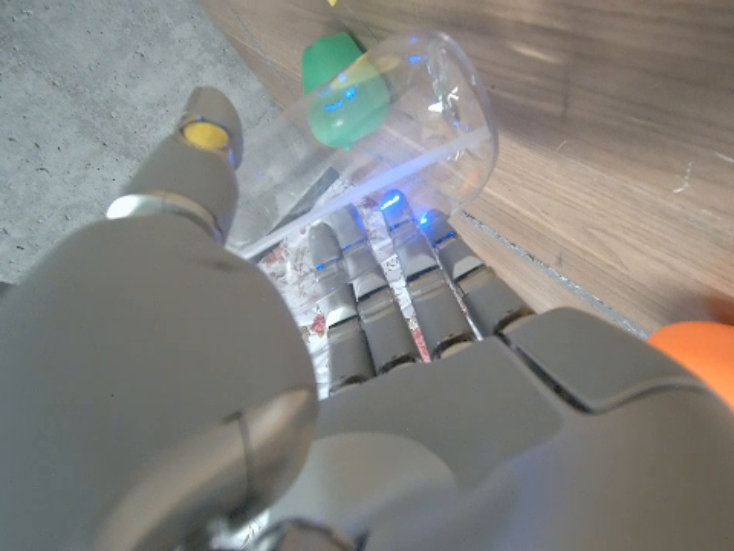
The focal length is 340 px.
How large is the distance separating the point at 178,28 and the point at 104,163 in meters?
0.280

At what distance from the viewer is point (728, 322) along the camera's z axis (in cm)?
17.3

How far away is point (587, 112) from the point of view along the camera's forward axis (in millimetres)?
151

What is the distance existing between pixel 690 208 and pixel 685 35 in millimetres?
75

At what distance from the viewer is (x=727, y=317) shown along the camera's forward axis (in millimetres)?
172

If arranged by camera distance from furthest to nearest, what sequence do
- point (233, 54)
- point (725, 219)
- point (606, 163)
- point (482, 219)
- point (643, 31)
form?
point (233, 54), point (482, 219), point (606, 163), point (725, 219), point (643, 31)

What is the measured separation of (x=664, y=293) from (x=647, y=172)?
95 millimetres

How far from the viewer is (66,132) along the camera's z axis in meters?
0.672

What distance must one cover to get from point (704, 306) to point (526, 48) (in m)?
0.165

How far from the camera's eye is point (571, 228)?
0.231 metres

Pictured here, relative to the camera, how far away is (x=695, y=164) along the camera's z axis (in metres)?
0.127

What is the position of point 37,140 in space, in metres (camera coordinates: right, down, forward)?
(-0.578, -0.219, 0.657)

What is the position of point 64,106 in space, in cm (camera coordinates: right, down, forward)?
(-52.9, -27.3, 65.4)

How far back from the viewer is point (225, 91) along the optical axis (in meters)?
0.775

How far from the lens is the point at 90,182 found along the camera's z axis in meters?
0.729

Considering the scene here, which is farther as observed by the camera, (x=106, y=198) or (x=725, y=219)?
(x=106, y=198)

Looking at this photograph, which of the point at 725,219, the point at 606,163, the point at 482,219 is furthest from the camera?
the point at 482,219

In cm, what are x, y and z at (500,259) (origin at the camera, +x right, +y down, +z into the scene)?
(16.1, -1.7, 39.8)

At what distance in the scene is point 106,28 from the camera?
24.87 inches

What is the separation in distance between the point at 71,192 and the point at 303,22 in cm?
64.4

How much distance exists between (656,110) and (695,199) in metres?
0.043

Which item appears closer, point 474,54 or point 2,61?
point 474,54

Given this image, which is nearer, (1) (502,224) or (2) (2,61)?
(1) (502,224)
